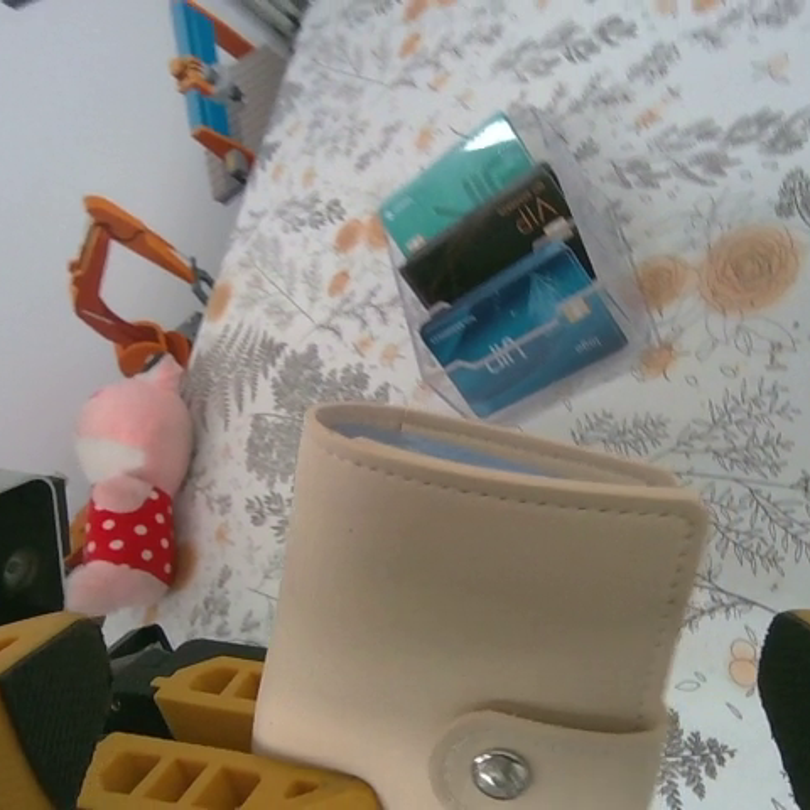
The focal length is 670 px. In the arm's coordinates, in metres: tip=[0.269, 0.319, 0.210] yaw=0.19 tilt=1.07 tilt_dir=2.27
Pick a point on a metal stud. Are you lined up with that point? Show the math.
Metal stud: at (500, 772)
Going straight down, the gripper lands at: (524, 652)
Error right in the image: about -0.012 m
Error up in the image: about -0.018 m
Image right, in the arm's axes = (cos(yaw), sin(yaw)) = (cos(0.19), sin(0.19)) = (0.982, 0.189)
Image up, in the arm's axes = (-sin(yaw), cos(yaw)) = (-0.189, 0.982)
Move = error right * image right + error up * image up = -0.012 * (0.982, 0.189) + (-0.018) * (-0.189, 0.982) = (-0.008, -0.020) m
New position = tip + move = (0.269, 0.319) + (-0.008, -0.020) = (0.261, 0.299) m
Distance to move = sqrt((-0.008)^2 + (-0.020)^2) = 0.022 m
Lined up (within 0.02 m)? 0.022 >= 0.02, so no
